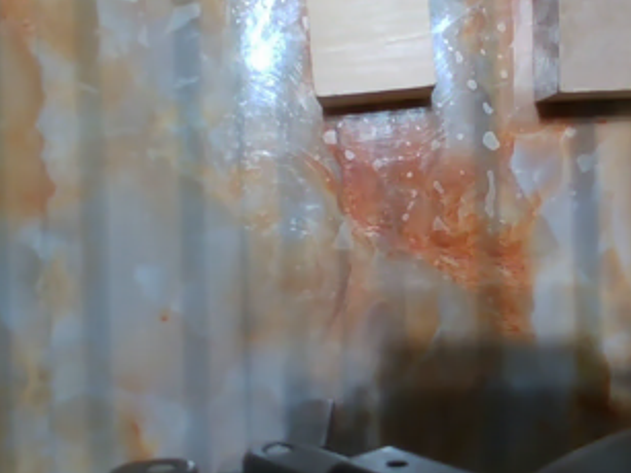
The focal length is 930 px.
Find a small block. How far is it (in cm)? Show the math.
Location: (370, 23)
Endpoints: (310, 45), (431, 35)
Size in the image = √((431 - 310)² + (45 - 35)²) = 121 px
True size ≈ 4.9 cm
Depth = focal length × true size / size in the image = 930 × 4.9 / 121 = 37.7 cm
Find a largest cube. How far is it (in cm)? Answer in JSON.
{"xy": [617, 35], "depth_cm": 36.5}
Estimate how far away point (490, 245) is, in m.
0.428
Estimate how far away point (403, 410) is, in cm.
42.9
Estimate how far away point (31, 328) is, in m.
0.429
